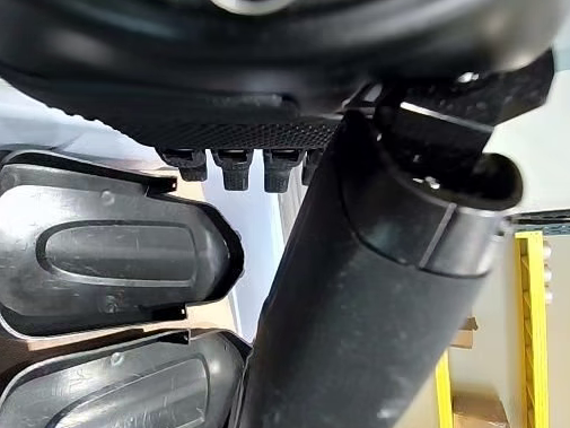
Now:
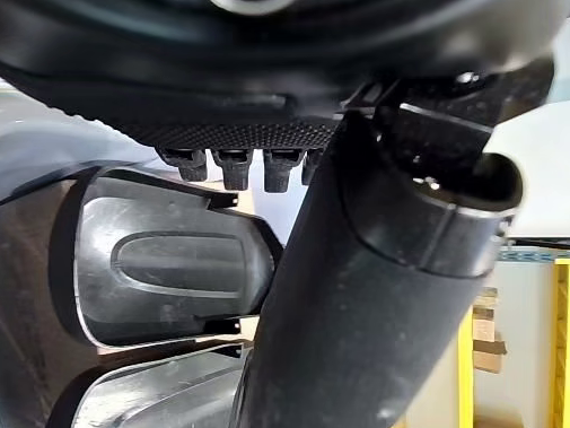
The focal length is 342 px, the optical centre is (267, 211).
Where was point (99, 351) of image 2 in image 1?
[30, 346]
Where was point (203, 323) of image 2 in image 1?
[150, 312]
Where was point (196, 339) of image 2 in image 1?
[143, 329]
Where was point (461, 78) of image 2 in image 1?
on the gripper
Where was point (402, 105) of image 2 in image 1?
on the gripper
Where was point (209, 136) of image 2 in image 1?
on the gripper
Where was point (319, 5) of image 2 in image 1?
on the gripper
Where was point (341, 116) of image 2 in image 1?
on the gripper
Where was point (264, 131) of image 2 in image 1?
on the gripper
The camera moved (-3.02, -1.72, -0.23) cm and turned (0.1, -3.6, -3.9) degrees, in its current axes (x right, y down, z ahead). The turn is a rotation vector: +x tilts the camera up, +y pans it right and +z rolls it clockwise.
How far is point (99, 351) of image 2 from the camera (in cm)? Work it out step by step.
Same point in image 1: (30, 346)
Lens distortion: small
Without the rotation = (30, 346) rotated by (-0.1, 3.6, 3.9) degrees = (52, 326)
Shift in x = 52 - 99 = -47 px
Pixels from centre = 52 - 267 = -215 px
Depth = (focal length * move right - pixels from centre * move ahead) / shift = (342 * (-3.02) - (-215) * (-0.23)) / (-47) = (-1032.84 - 49.45) / (-47) = -1082.29 / (-47) = 23.0 cm
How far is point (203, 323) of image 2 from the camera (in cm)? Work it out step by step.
Same point in image 1: (150, 312)
Lens distortion: small
Without the rotation = (150, 312) rotated by (-0.1, 3.6, 3.9) degrees = (167, 303)
Shift in x = 167 - 203 = -36 px
Pixels from centre = 167 - 267 = -100 px
Depth = (focal length * move right - pixels from centre * move ahead) / shift = (342 * (-3.02) - (-100) * (-0.23)) / (-36) = (-1032.84 - 23) / (-36) = -1055.84 / (-36) = 29.3 cm
